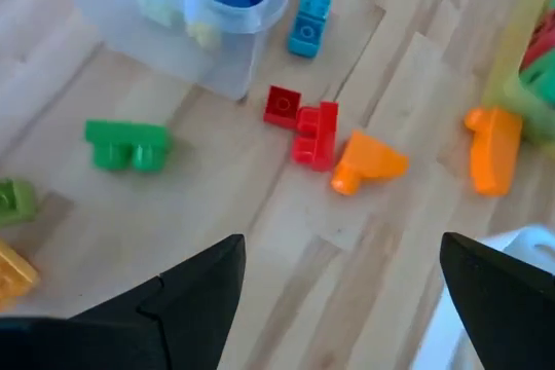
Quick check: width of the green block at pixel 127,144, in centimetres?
roughly 4.2 cm
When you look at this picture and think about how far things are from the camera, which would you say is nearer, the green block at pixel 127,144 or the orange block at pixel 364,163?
That's the green block.
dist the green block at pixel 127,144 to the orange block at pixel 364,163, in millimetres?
211 mm
